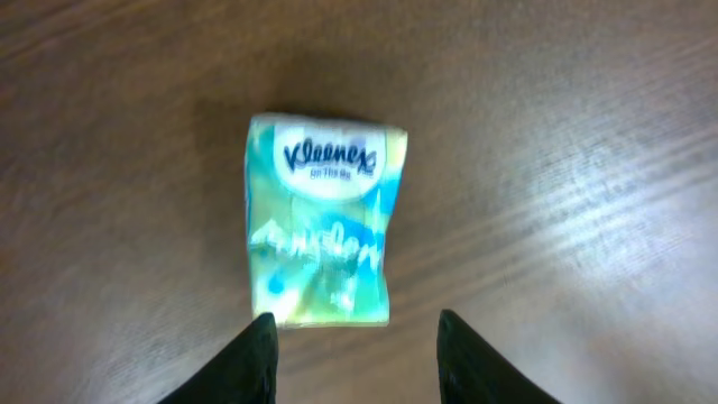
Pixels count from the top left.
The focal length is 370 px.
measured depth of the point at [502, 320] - 18 centimetres
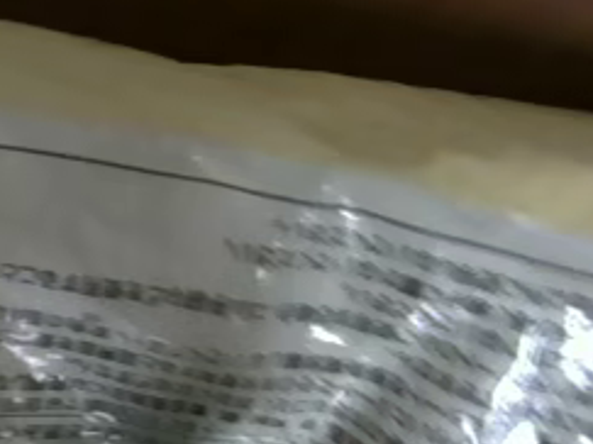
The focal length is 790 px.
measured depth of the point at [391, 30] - 10 centimetres
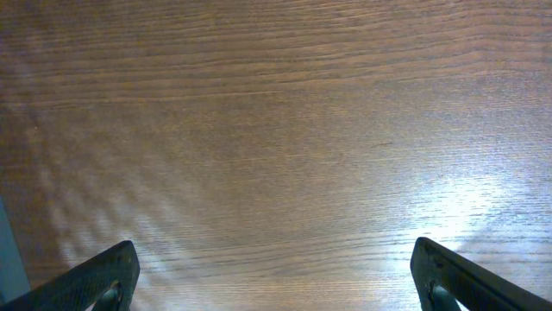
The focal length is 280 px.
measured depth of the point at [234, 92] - 22 centimetres
